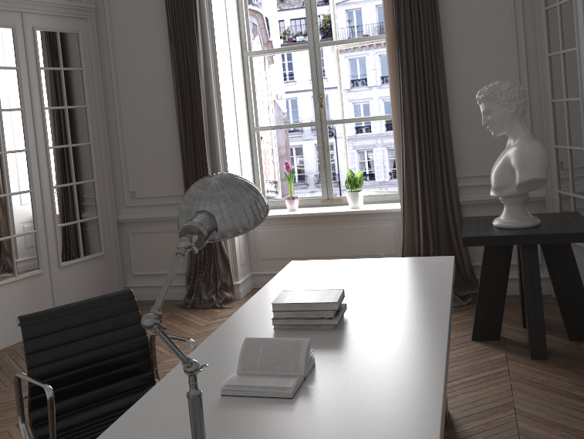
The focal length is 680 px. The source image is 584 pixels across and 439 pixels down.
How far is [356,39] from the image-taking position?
6211 mm

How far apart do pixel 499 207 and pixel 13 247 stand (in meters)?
3.86

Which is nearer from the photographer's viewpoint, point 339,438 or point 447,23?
point 339,438

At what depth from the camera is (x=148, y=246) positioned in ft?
20.8

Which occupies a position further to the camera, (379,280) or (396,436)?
(379,280)

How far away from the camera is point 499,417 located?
138 inches

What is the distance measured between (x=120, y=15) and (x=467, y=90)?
3.14m

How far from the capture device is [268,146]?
9.42 meters

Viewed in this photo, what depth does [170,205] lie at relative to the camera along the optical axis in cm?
622

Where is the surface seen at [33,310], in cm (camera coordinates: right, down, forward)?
(-209, 73, 552)

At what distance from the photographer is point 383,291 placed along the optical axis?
312 centimetres

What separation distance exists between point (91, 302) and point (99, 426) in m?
0.47

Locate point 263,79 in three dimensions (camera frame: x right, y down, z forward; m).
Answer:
(-0.39, -1.93, 9.28)

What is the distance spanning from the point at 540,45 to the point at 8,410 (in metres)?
4.39

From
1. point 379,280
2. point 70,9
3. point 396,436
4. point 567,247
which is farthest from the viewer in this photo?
point 70,9

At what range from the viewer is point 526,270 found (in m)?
4.24

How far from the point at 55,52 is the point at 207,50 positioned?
4.26 ft

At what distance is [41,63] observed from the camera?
5.53 m

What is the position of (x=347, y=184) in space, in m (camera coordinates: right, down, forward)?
(0.50, -0.32, 6.21)

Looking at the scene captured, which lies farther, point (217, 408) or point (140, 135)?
point (140, 135)

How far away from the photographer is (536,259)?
4.23 metres

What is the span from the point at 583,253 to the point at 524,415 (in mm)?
1751

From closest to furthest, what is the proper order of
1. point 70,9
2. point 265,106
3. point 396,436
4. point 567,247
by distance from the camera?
1. point 396,436
2. point 567,247
3. point 70,9
4. point 265,106
